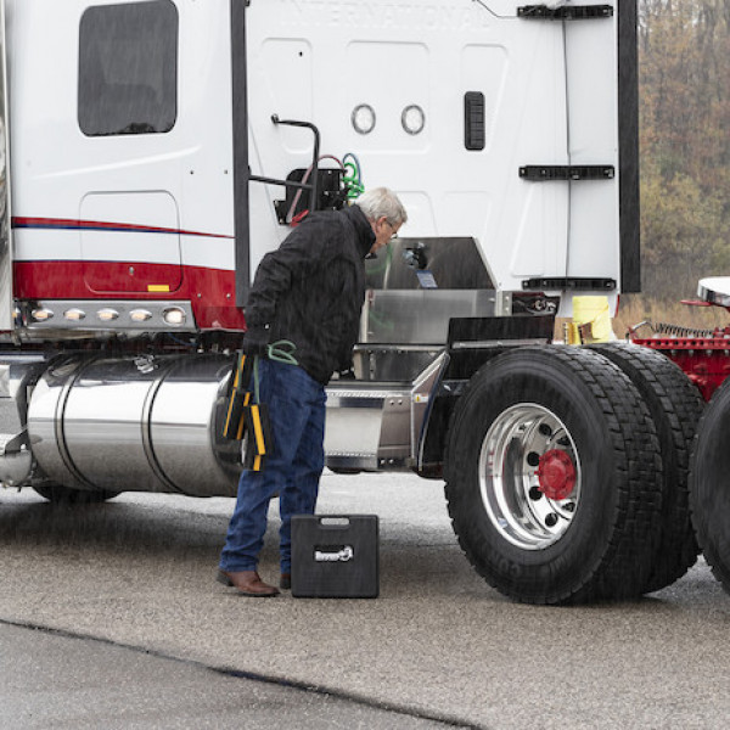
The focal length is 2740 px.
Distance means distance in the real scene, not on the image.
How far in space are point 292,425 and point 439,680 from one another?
3124mm

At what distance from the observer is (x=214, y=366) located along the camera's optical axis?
45.3ft

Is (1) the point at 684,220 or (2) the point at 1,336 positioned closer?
(2) the point at 1,336

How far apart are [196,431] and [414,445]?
1306 mm

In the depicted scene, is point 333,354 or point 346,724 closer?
point 346,724

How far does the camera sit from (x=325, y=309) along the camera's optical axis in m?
12.3

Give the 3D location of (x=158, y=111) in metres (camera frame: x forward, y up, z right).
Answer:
(13.83, 1.28, -1.04)

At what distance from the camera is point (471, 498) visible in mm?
12102

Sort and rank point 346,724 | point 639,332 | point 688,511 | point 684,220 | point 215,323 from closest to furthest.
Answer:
1. point 346,724
2. point 688,511
3. point 215,323
4. point 639,332
5. point 684,220

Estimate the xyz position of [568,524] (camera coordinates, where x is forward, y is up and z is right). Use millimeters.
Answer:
(11471, -669, 852)

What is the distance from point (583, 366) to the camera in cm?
1153

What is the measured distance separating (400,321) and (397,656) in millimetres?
4376

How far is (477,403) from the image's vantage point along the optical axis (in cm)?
1214

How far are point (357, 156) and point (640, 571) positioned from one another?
3.69 metres

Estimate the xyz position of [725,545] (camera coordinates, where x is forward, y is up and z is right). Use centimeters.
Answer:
(1064, -70, 140)

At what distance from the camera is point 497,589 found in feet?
38.7

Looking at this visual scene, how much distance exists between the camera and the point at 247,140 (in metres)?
13.5

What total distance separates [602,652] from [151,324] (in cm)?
490

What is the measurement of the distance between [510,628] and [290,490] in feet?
6.76

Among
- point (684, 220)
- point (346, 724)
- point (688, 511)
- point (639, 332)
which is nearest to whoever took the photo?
point (346, 724)

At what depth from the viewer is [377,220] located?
1235cm

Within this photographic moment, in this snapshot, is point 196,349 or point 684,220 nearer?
point 196,349

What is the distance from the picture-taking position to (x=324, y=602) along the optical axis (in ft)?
38.5
